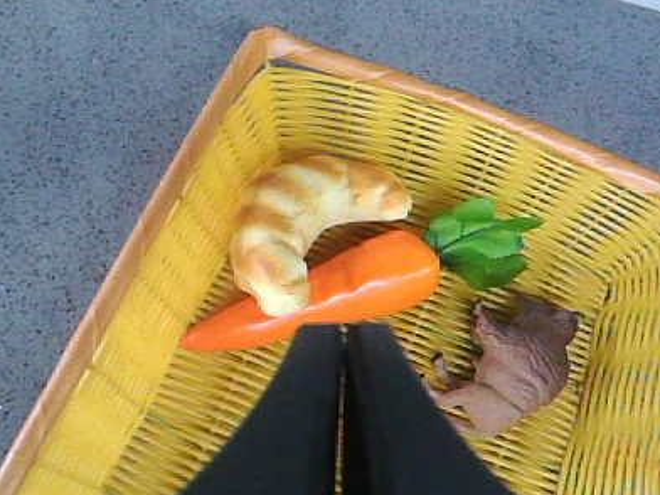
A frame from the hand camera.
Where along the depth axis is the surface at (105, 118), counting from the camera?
0.494 meters
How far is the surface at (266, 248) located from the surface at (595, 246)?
0.203 meters
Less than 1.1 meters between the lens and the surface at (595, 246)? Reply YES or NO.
YES
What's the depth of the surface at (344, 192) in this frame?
0.447 meters
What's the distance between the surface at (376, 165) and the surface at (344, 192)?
0.029 meters
